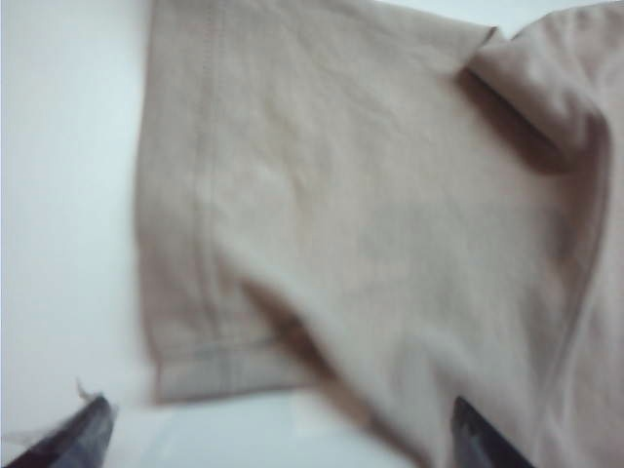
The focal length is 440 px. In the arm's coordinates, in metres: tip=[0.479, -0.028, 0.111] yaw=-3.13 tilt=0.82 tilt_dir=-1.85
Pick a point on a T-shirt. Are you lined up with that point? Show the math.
T-shirt: pixel (200, 195)
Where the gripper would land if lowered straight down: (235, 389)
Error right in the picture ≈ -0.019 m
Error up in the picture ≈ 0.069 m
Picture right, in the arm's axes = (cos(yaw), sin(yaw)) = (cos(-3.13), sin(-3.13)) = (-1.000, -0.012)
Picture up, in the arm's axes = (-sin(yaw), cos(yaw)) = (0.012, -1.000)
Move = error right × picture right + error up × picture up = -0.019 × (-1.000, -0.012) + 0.069 × (0.012, -1.000) = (0.020, -0.069) m
Target = tip + move = (0.479, -0.028) + (0.020, -0.069) = (0.499, -0.097) m
Distance to move = √(0.020² + (-0.069)²) = 0.072 m
Lined up (within 0.02 m)? 0.072 ≥ 0.02, so no
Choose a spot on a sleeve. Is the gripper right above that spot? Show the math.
Sleeve: pixel (546, 88)
Where the gripper would land if lowered straight down: (235, 389)
Error right in the picture ≈ 0.137 m
Error up in the picture ≈ 0.141 m
Picture right, in the arm's axes = (cos(yaw), sin(yaw)) = (cos(-3.13), sin(-3.13)) = (-1.000, -0.012)
Picture up, in the arm's axes = (-sin(yaw), cos(yaw)) = (0.012, -1.000)
Move = error right × picture right + error up × picture up = 0.137 × (-1.000, -0.012) + 0.141 × (0.012, -1.000) = (-0.135, -0.143) m
Target = tip + move = (0.479, -0.028) + (-0.135, -0.143) = (0.344, -0.171) m
Distance to move = √((-0.135)² + (-0.143)²) = 0.197 m
Lined up (within 0.02 m)? 0.197 ≥ 0.02, so no
